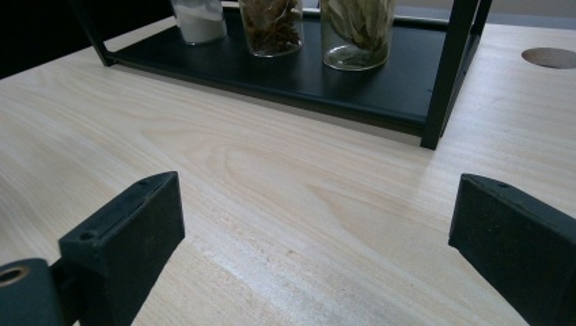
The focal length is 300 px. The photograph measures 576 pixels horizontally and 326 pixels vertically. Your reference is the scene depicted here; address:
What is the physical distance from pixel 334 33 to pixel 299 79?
5.0 cm

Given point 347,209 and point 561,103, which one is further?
point 561,103

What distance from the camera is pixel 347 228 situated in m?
0.158

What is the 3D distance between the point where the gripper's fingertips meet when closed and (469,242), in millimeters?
54

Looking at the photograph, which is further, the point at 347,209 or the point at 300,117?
the point at 300,117

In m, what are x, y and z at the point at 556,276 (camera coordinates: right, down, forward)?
(0.056, 0.024, 0.061)

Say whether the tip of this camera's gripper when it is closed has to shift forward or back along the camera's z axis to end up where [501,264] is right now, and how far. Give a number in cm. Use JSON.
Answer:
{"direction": "back", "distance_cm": 3.7}

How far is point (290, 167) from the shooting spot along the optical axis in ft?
0.649

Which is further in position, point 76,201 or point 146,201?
point 76,201

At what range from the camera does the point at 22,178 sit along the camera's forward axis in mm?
219

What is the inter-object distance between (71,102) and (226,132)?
195mm

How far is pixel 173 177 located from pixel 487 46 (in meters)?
0.349

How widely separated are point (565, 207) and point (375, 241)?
0.103 m

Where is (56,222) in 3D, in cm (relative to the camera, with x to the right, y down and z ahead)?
(-14.4, 3.7, 18.3)

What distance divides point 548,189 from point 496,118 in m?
0.070

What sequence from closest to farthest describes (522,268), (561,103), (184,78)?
(522,268), (561,103), (184,78)

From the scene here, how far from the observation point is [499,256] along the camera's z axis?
2.98 inches

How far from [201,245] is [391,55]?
250 mm

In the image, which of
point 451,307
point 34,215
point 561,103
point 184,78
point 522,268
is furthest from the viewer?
point 184,78

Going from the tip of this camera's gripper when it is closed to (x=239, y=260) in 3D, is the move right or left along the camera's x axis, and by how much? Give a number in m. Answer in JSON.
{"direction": "left", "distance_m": 0.033}

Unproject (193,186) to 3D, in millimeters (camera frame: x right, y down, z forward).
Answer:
(-62, 16, 194)

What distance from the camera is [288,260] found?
148 mm

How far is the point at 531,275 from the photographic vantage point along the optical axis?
6.7cm

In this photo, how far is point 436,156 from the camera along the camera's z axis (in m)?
0.192

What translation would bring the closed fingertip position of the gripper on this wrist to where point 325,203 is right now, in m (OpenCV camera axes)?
(0.013, 0.017, 0.060)

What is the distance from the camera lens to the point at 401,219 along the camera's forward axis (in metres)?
0.159

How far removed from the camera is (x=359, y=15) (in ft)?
0.791
